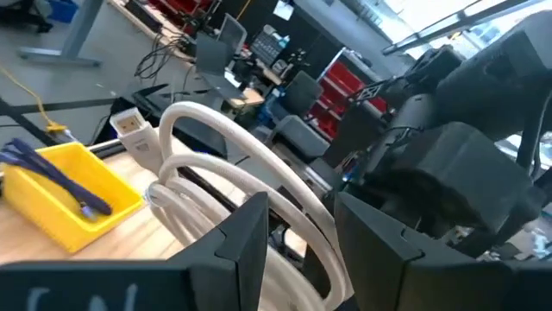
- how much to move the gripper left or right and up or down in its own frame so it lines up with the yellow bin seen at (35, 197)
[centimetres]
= left: 33.0; down: 11.7
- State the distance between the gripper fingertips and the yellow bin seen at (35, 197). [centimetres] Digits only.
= 41.7
